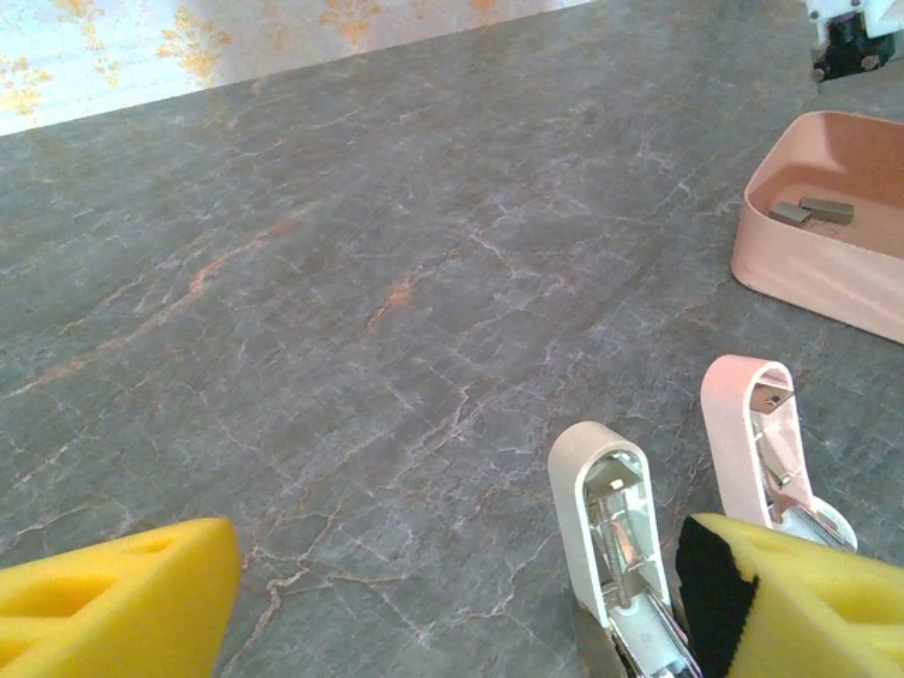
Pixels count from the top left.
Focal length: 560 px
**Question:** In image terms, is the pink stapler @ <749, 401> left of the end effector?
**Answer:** No.

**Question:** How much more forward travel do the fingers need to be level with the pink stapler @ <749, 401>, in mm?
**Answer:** 66 millimeters.

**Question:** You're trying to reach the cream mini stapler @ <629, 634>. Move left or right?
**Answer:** Right.

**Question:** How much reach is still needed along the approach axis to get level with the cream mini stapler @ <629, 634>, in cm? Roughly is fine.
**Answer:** 3 centimeters.

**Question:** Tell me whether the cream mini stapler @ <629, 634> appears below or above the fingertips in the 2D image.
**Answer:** Below.

